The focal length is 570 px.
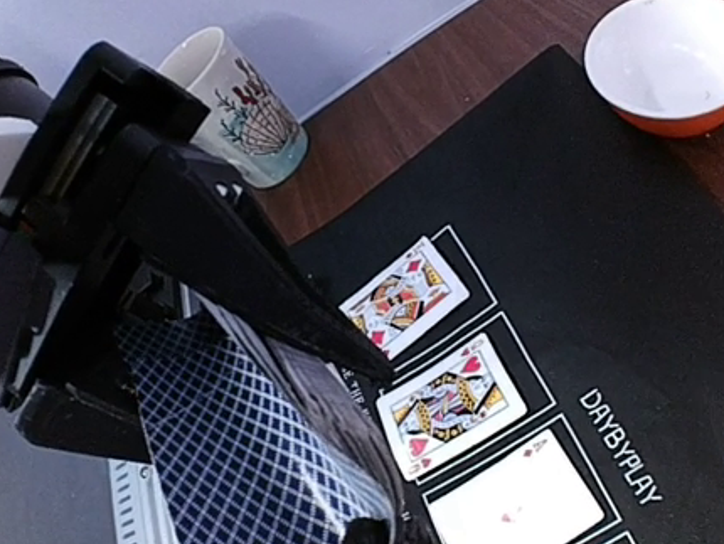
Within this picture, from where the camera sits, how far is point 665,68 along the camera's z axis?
343mm

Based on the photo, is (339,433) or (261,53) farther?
(261,53)

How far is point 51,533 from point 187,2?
543 mm

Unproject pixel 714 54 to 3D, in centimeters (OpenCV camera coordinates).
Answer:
(23.7, -14.3, 31.5)

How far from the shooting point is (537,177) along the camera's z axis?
0.38 metres

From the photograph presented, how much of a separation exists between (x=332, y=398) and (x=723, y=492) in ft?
0.76

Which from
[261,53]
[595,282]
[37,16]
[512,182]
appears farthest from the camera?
[261,53]

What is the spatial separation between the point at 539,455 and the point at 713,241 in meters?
0.16

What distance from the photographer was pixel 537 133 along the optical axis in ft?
1.27

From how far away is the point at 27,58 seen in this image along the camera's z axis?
0.48 metres

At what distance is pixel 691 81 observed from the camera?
1.093 ft

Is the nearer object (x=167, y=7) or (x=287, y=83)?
(x=167, y=7)

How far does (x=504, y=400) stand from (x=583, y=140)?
0.603 feet

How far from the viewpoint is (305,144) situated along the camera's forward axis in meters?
0.53

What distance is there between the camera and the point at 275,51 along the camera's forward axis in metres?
0.56

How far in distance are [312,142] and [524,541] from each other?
0.40m

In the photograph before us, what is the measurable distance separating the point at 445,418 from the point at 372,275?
0.12 metres

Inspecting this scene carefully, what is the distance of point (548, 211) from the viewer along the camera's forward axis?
1.183ft

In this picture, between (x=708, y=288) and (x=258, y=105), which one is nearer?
(x=708, y=288)

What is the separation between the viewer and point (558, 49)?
40.2 cm

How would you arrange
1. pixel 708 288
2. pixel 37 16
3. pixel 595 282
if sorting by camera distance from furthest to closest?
pixel 37 16 → pixel 595 282 → pixel 708 288

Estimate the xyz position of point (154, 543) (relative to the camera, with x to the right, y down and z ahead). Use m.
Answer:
(-0.169, 0.222, 0.412)

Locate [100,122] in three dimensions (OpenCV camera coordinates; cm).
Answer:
(-5.8, -3.2, 11.5)
